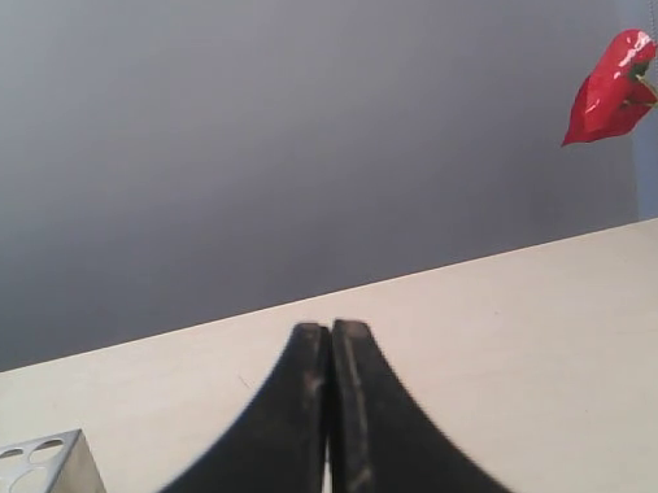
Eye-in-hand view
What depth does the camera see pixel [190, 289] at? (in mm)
976
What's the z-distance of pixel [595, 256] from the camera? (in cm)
67.0
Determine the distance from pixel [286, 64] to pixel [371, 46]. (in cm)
12.4
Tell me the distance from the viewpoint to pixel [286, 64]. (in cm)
87.9
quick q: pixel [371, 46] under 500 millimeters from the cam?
No
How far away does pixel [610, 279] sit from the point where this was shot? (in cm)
61.9
